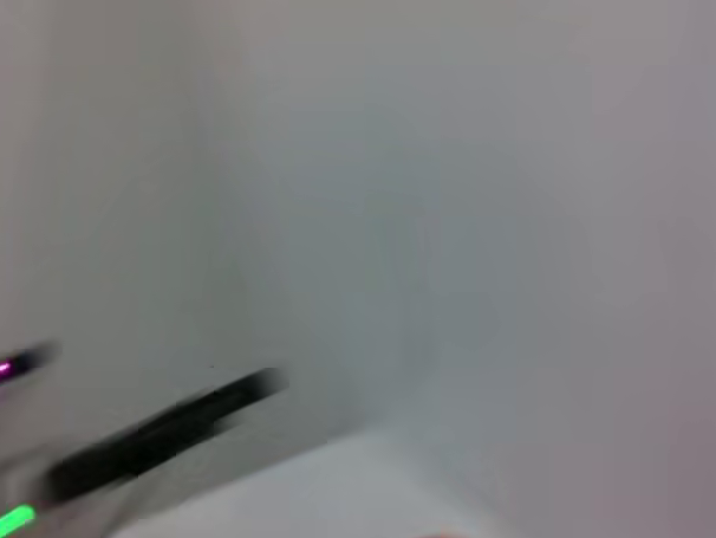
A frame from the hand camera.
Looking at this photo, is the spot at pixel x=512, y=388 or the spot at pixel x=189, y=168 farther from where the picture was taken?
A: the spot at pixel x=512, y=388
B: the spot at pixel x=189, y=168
B
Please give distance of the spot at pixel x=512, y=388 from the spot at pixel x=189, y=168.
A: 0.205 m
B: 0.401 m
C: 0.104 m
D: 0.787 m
B
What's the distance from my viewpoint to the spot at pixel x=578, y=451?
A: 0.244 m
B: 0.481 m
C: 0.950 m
B
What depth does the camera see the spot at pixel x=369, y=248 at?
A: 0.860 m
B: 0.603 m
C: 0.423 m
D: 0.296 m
B
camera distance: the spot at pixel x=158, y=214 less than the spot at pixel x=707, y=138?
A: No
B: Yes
A
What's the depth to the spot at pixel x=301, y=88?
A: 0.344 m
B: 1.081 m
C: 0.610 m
C
